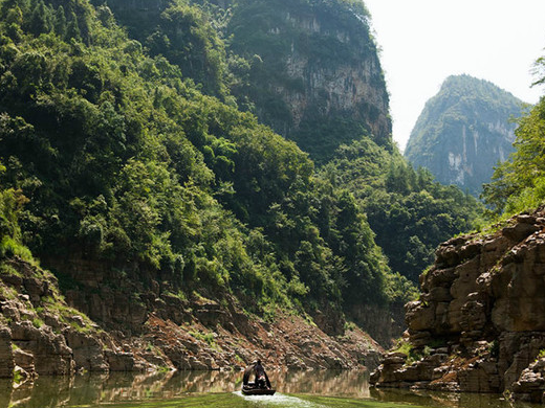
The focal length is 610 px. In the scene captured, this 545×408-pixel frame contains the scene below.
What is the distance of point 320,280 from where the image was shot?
240 ft

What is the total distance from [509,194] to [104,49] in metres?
55.6

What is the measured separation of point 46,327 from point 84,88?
28.8 metres

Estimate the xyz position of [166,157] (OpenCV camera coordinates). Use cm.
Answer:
(-1119, -490, 6329)

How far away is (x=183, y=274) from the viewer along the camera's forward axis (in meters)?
49.8

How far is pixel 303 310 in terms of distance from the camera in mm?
66837

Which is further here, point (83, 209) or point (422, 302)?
point (83, 209)

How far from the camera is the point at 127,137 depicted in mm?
53745

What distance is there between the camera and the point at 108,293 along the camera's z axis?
1587 inches

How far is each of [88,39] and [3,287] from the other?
52.5 metres

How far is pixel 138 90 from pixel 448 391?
54.3m

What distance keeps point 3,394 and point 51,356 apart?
11.7 m

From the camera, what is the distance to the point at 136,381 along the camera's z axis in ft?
90.9

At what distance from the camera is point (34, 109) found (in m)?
46.1

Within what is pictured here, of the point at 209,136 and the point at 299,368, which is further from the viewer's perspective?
the point at 209,136

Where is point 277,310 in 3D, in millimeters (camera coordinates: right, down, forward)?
(429, 10550, 60802)

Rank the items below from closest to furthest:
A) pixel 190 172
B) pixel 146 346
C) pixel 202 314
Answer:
pixel 146 346, pixel 202 314, pixel 190 172

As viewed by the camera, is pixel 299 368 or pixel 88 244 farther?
pixel 299 368

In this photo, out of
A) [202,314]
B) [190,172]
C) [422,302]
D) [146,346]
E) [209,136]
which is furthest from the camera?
[209,136]

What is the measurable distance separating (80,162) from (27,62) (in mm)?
9158

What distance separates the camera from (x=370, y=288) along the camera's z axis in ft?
259

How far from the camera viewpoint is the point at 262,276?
61675mm

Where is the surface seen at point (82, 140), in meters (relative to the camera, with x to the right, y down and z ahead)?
(-15.16, -5.05, 47.61)
